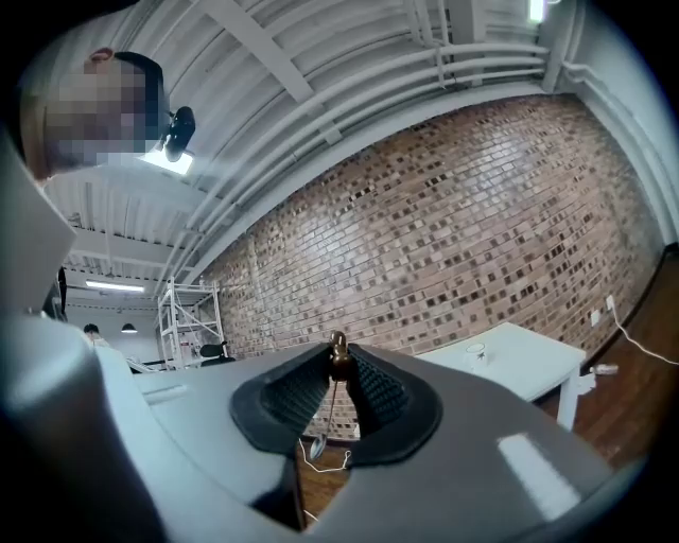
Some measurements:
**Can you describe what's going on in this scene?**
A gripper with dark, textured jaws is holding a small, shiny brown object in a room with a brick wall and a white ceiling lined with pipes. A white table stands by the wall, and white shelving is visible farther back. A person whose face is blurred is at the upper left, wearing something dark near the eyes.

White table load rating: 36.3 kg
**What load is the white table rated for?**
The white table is rated for 36.3 kg.

**Report the depth value at the point at 475,349. Measure in centimetres. A rough figure will do. Just the number.**
48

**Which is more close to camera, the surface at 422,333 or the surface at 359,237?**
surface at 422,333

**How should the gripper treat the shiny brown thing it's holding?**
Keep a steady, gentle grip on it so that it doesn't slip out of the jaws.

